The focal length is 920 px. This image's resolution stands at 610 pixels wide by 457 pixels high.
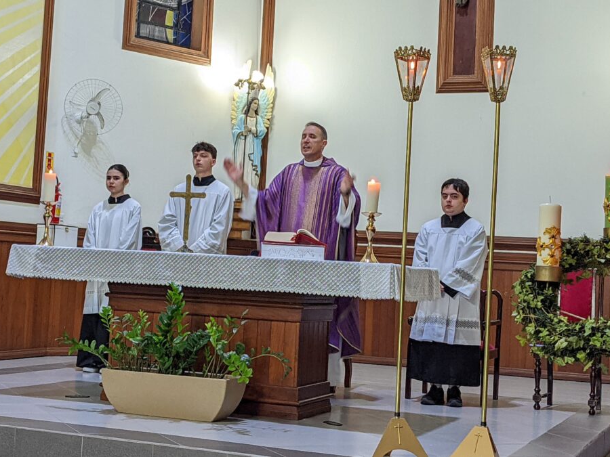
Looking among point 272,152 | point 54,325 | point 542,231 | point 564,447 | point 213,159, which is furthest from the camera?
point 272,152

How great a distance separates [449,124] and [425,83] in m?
0.53

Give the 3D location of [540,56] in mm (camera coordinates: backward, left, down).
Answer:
(-9608, -2428, -1777)

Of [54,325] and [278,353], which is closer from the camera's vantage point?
[278,353]

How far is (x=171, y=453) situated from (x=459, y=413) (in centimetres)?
253

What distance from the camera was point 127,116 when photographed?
359 inches

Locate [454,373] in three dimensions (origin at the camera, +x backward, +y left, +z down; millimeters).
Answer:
(-6518, -1049, 1019)

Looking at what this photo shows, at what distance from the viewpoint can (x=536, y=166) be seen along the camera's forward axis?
9528 millimetres

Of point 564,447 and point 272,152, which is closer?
point 564,447

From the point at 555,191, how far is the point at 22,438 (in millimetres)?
6474

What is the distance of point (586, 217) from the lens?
366 inches

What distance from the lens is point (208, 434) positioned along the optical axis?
15.5 ft

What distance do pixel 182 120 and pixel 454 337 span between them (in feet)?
14.0

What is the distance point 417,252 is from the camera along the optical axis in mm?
6892

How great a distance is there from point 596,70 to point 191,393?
6.15m

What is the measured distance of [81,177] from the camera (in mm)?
8709

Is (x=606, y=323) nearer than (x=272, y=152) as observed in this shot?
Yes

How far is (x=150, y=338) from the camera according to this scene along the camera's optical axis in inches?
205

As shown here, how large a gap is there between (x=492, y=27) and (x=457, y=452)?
21.7ft

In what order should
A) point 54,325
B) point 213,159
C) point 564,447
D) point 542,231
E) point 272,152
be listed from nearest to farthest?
1. point 542,231
2. point 564,447
3. point 213,159
4. point 54,325
5. point 272,152

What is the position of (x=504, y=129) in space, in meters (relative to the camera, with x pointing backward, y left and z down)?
(-9.65, -2.07, -1.03)

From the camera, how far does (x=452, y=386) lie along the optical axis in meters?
6.56

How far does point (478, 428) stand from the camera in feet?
13.2
